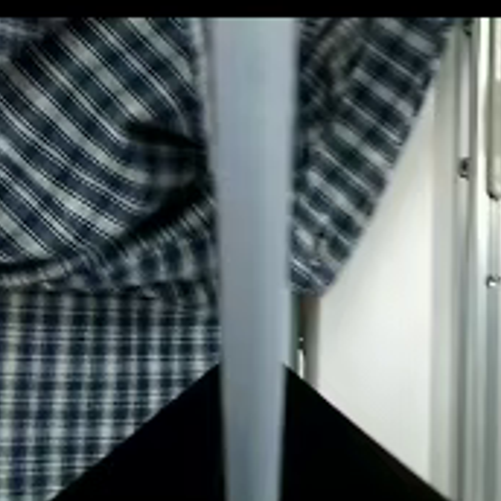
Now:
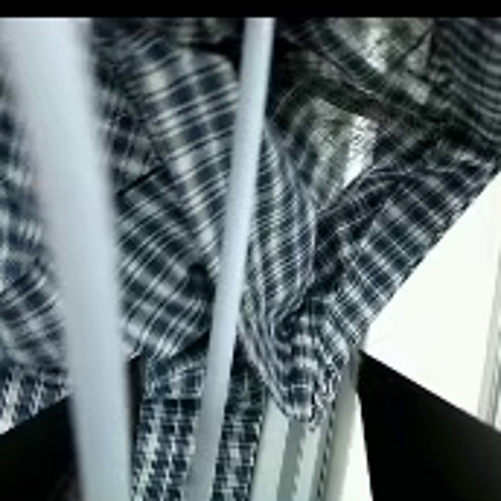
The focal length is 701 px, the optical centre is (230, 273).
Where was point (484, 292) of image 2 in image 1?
[438, 168]
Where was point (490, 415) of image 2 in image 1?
[460, 293]
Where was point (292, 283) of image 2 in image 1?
moved
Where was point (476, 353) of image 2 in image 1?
[437, 232]
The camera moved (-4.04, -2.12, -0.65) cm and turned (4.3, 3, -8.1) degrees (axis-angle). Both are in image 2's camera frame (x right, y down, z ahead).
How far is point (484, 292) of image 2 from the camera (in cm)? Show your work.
Same point in image 1: (438, 168)
Lens distortion: small
With the camera's turn undone = (438, 168) rotated by (-4.3, -3, 8.1) degrees = (406, 249)
Parallax in x = 406 - 484 = -78 px
Pixels from centre = 406 - 230 = 176 px
Depth = (focal length * move right - pixels from centre * move ahead) / parallax = (701 * (-4.04) - 176 * (-0.65)) / (-78) = (-2832.04 - (-114.4)) / (-78) = -2717.64 / (-78) = 34.8 cm
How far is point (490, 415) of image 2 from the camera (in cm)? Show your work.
Same point in image 1: (460, 293)
Lens distortion: small
With the camera's turn undone = (460, 293) rotated by (-4.3, -3, 8.1) degrees = (413, 374)
Parallax in x = 413 - 490 = -77 px
Pixels from centre = 413 - 230 = 183 px
Depth = (focal length * move right - pixels from centre * move ahead) / parallax = (701 * (-4.04) - 183 * (-0.65)) / (-77) = (-2832.04 - (-118.95)) / (-77) = -2713.09 / (-77) = 35.2 cm
